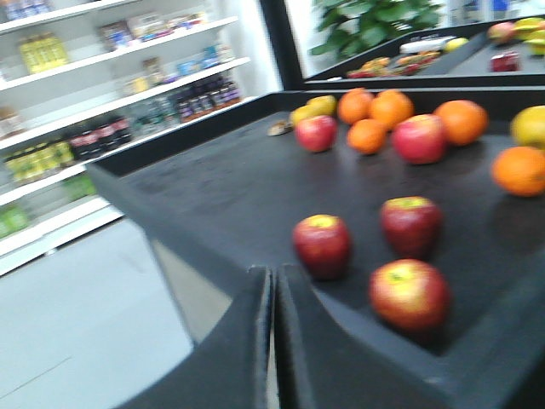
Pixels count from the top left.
**Question:** For a time-of-flight sensor at the lens, would the dark red apple at pixel (322, 240) or the pinkish-red apple at pixel (419, 138) return its echo earlier? Answer the dark red apple at pixel (322, 240) or the pinkish-red apple at pixel (419, 138).
**Answer:** the dark red apple

**Question:** If the wrist camera were rolled a half turn about its viewing axis before the shot, which side of the pinkish-red apple at pixel (419, 138) would the dark red apple at pixel (322, 240) appear on, right or left?
**Answer:** right

**Question:** If a grayscale depth render shows close things white and distant things black, which would be blacker, the pinkish-red apple at pixel (419, 138) or the dark red apple at pixel (322, 240)?
**Answer:** the pinkish-red apple

**Question:** If this photo were mirrored left to right, would the pinkish-red apple at pixel (419, 138) end up on the left half?
**Answer:** yes

